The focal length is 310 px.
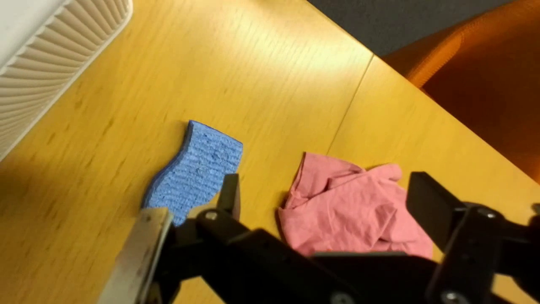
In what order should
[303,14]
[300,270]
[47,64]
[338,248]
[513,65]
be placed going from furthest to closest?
[513,65] → [338,248] → [303,14] → [47,64] → [300,270]

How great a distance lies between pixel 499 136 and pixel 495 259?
80.1 cm

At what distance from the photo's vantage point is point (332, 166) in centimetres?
41.5

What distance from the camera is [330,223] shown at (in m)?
0.42

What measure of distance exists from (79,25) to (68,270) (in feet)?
0.82

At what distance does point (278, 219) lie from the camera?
15.74 inches

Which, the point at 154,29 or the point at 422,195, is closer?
the point at 422,195

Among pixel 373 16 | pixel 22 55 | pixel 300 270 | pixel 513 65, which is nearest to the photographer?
pixel 300 270

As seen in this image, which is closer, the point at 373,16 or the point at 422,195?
the point at 422,195

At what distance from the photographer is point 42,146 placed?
0.28m

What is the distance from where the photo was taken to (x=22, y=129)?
26.3 centimetres

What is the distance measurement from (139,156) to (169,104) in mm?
62

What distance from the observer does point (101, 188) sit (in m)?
0.31

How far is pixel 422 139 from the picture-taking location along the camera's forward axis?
0.48 m

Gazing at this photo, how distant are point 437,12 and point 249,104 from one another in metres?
1.39

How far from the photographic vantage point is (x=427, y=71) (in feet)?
1.96

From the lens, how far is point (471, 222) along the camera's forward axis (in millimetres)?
115

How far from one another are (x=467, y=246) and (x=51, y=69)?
24.6 centimetres

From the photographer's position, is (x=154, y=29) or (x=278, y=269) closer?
(x=278, y=269)

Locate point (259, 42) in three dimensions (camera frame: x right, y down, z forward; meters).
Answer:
(-0.011, -0.123, 0.344)

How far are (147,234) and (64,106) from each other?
24.2 cm

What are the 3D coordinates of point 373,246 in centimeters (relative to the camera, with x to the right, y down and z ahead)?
(14.8, 13.4, 44.2)

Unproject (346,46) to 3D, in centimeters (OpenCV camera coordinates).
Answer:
(9.7, -13.4, 39.2)
